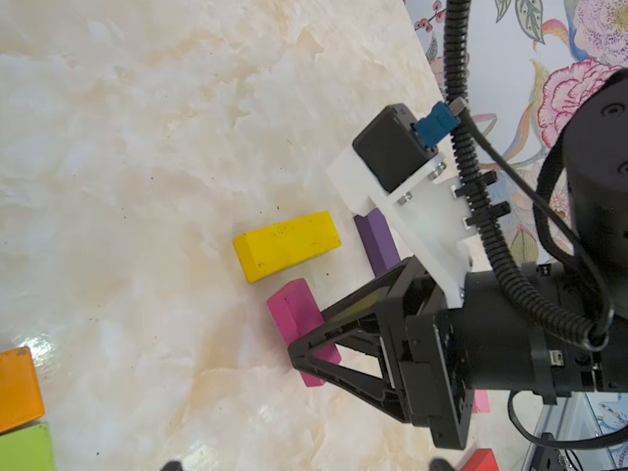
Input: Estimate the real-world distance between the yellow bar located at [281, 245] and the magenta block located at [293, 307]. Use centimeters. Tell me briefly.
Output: They're about 4.8 cm apart.
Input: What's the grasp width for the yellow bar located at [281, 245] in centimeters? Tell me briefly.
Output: About 2.9 cm across.
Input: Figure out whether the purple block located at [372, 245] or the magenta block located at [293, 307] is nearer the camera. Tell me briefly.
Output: the magenta block
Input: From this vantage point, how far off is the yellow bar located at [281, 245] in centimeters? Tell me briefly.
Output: Approximately 28.0 cm.
